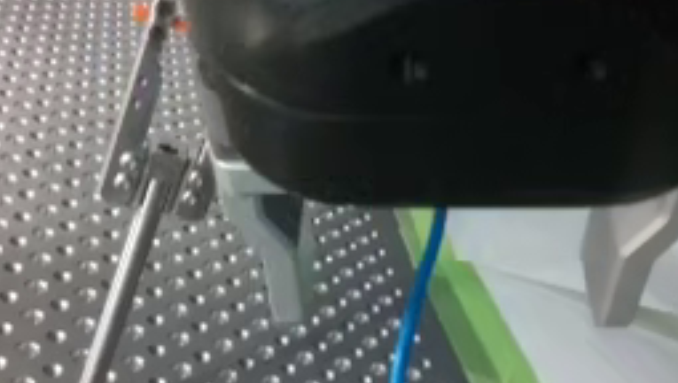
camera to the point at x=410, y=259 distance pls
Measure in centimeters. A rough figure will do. I'd estimate 51 centimeters.
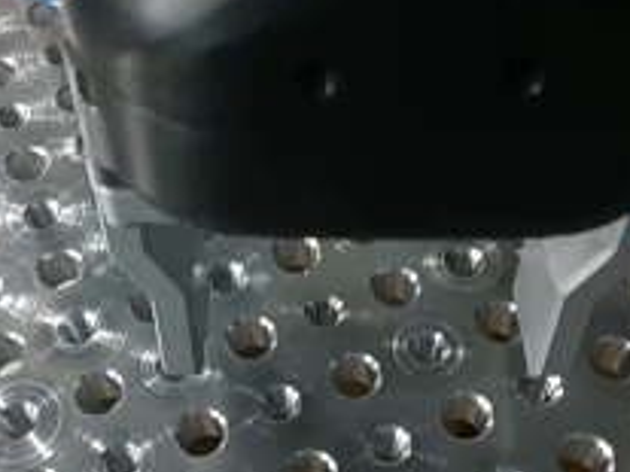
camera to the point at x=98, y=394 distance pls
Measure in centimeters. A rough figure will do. I'd estimate 16 centimeters.
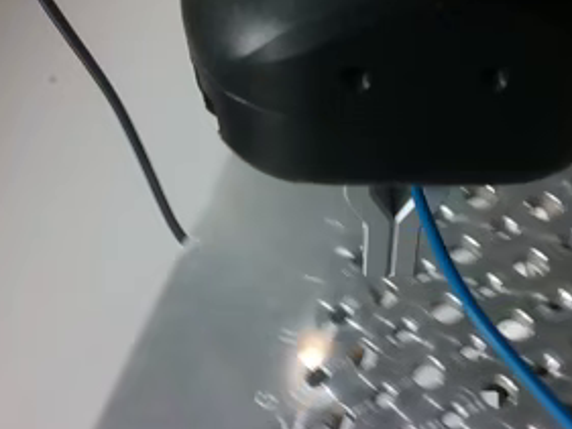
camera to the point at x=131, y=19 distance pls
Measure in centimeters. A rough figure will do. I'd estimate 30 centimeters.
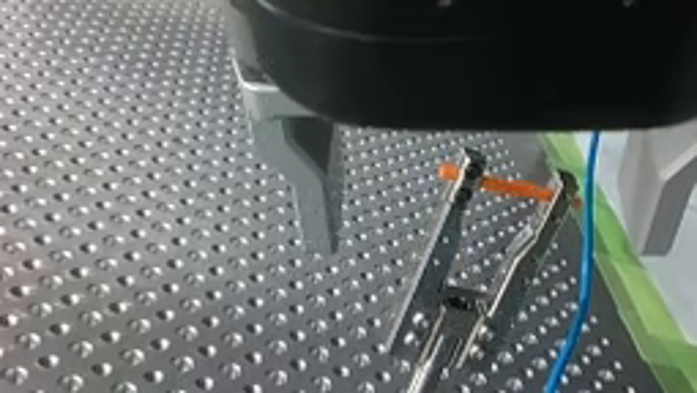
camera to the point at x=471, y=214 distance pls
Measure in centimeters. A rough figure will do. I'd estimate 56 centimeters.
